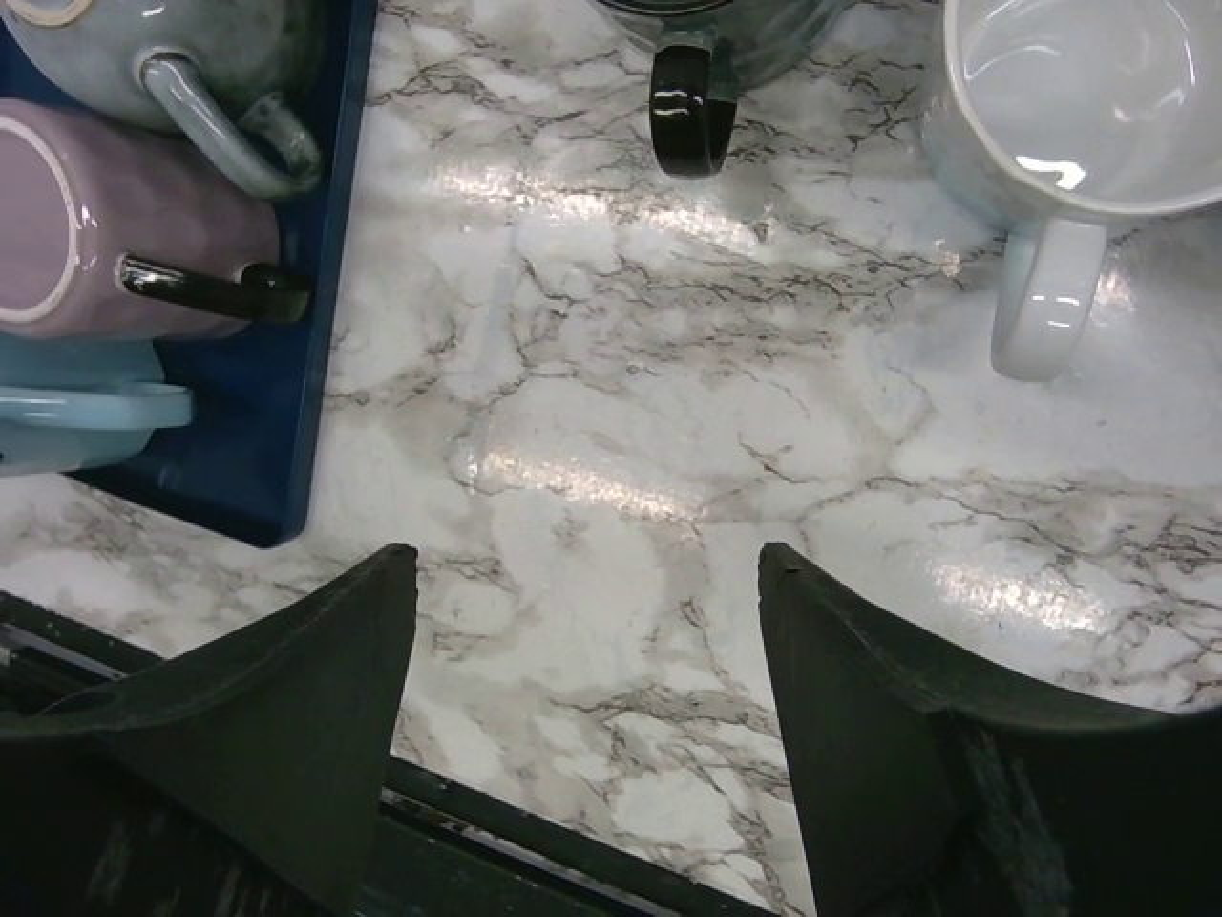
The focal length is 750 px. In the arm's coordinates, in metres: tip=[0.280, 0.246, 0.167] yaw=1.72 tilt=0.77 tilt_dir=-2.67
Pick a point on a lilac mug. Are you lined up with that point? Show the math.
Lilac mug: pixel (128, 239)
Where the gripper would land if lowered straight down: (716, 455)
Gap right in the picture ≈ -0.194 m
Gap up in the picture ≈ 0.083 m
Picture right, in the arm's axes = (cos(yaw), sin(yaw)) = (cos(1.72), sin(1.72)) = (-0.149, 0.989)
Picture up, in the arm's axes = (-sin(yaw), cos(yaw)) = (-0.989, -0.149)
Move = gap right * picture right + gap up * picture up = -0.194 * (-0.149, 0.989) + 0.083 * (-0.989, -0.149) = (-0.053, -0.204) m
Goal = tip + move = (0.280, 0.246) + (-0.053, -0.204) = (0.227, 0.042) m
Length of the move = sqrt((-0.053)^2 + (-0.204)^2) = 0.211 m
Lined up (within 0.02 m)? 0.211 >= 0.02, so no
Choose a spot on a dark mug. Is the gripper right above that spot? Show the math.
Dark mug: pixel (715, 48)
Where the gripper would land if lowered straight down: (716, 455)
Gap right in the picture ≈ 0.014 m
Gap up in the picture ≈ 0.119 m
Picture right, in the arm's axes = (cos(yaw), sin(yaw)) = (cos(1.72), sin(1.72)) = (-0.149, 0.989)
Picture up, in the arm's axes = (-sin(yaw), cos(yaw)) = (-0.989, -0.149)
Move = gap right * picture right + gap up * picture up = 0.014 * (-0.149, 0.989) + 0.119 * (-0.989, -0.149) = (-0.120, -0.004) m
Goal = tip + move = (0.280, 0.246) + (-0.120, -0.004) = (0.160, 0.242) m
Length of the move = sqrt((-0.120)^2 + (-0.004)^2) = 0.120 m
Lined up (within 0.02 m)? 0.120 >= 0.02, so no
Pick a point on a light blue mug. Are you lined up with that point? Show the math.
Light blue mug: pixel (83, 402)
Where the gripper would land if lowered straight down: (716, 455)
Gap right in the picture ≈ -0.237 m
Gap up in the picture ≈ 0.025 m
Picture right, in the arm's axes = (cos(yaw), sin(yaw)) = (cos(1.72), sin(1.72)) = (-0.149, 0.989)
Picture up, in the arm's axes = (-sin(yaw), cos(yaw)) = (-0.989, -0.149)
Move = gap right * picture right + gap up * picture up = -0.237 * (-0.149, 0.989) + 0.025 * (-0.989, -0.149) = (0.011, -0.238) m
Goal = tip + move = (0.280, 0.246) + (0.011, -0.238) = (0.291, 0.008) m
Length of the move = sqrt(0.011^2 + (-0.238)^2) = 0.238 m
Lined up (within 0.02 m)? 0.238 >= 0.02, so no
